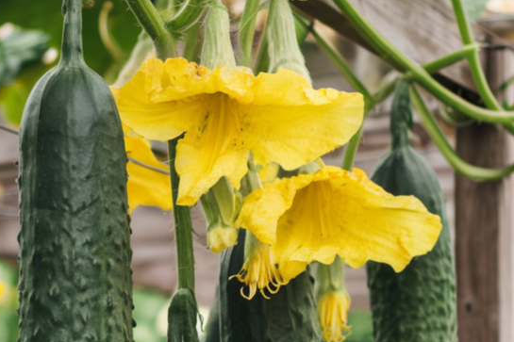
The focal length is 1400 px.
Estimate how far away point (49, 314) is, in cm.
46.6
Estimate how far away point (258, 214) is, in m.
0.467
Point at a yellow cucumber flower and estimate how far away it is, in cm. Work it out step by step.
Location: (233, 118)
Endpoints: (119, 110), (358, 126)
Span in the image = sqrt((358 - 119)**2 + (126 - 110)**2) = 240 px
True span ~ 8.1 cm
Distance from the camera = focal length * true span / span in the image = 1400 * 8.1 / 240 = 47.2 cm
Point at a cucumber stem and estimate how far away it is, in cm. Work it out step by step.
Location: (182, 229)
Endpoints: (173, 138), (191, 291)
Span in the image = sqrt((191 - 173)**2 + (291 - 138)**2) = 154 px
True span ~ 5.6 cm
Distance from the camera = focal length * true span / span in the image = 1400 * 5.6 / 154 = 50.9 cm
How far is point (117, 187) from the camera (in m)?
0.483
